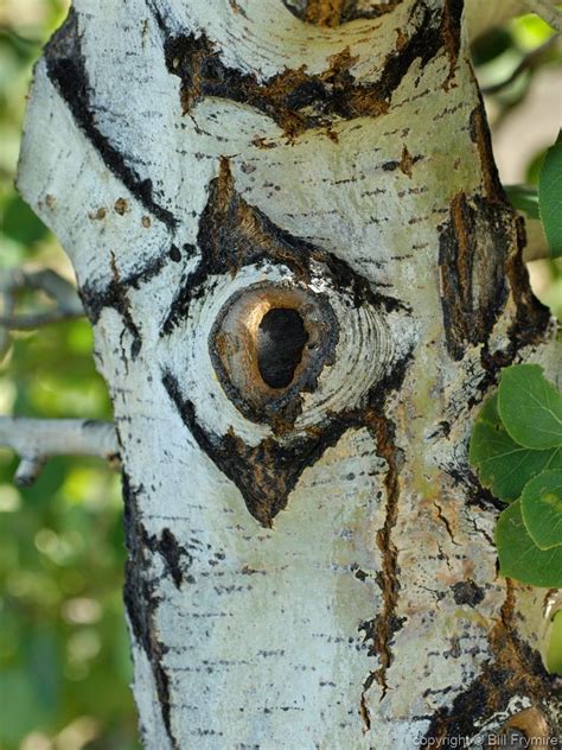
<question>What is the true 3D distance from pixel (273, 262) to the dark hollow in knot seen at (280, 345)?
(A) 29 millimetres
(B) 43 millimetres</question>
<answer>B</answer>
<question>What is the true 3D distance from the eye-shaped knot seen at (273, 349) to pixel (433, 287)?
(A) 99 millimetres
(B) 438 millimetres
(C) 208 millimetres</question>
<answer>A</answer>
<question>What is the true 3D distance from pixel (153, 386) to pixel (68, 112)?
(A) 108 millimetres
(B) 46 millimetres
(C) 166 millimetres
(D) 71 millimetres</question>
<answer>C</answer>
